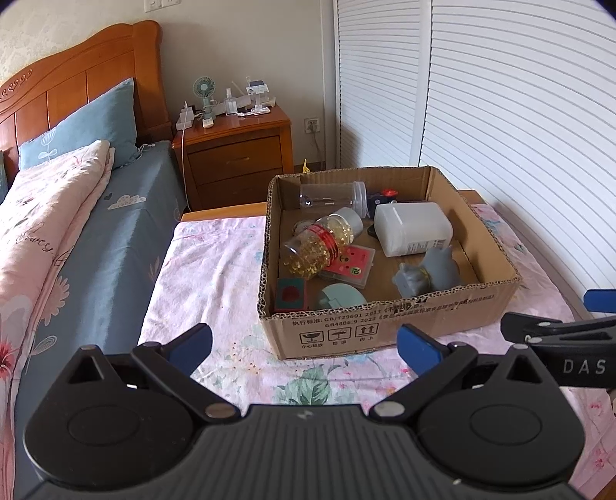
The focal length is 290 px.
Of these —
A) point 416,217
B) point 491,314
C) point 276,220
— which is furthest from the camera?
point 276,220

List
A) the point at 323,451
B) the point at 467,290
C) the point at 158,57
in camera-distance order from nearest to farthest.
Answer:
the point at 323,451 → the point at 467,290 → the point at 158,57

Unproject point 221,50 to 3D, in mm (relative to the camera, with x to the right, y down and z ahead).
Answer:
(-390, -976, 1040)

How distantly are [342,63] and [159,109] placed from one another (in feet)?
2.845

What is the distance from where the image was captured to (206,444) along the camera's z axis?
0.153ft

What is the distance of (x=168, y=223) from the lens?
0.847 metres

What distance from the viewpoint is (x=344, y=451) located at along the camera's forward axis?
4.6cm

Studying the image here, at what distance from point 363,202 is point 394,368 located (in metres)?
0.218

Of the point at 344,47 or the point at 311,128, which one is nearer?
the point at 344,47

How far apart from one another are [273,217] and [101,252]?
0.484m

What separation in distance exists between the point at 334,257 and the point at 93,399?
0.864 feet

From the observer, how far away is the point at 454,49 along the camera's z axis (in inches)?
18.52

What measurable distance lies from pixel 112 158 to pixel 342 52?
109.7 centimetres

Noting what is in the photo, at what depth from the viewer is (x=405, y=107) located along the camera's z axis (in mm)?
789

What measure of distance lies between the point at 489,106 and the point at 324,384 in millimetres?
612

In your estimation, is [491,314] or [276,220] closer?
[491,314]

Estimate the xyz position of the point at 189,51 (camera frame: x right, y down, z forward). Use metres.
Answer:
(-0.538, -0.959, 0.991)

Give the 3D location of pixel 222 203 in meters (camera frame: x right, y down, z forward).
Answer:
(-0.357, -0.240, 1.191)

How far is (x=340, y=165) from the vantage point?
61.29 inches

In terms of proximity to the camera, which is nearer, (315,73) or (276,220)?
(276,220)

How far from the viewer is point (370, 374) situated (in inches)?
9.95

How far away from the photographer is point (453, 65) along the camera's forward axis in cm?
49.8

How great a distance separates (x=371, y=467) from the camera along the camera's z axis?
0.136 ft
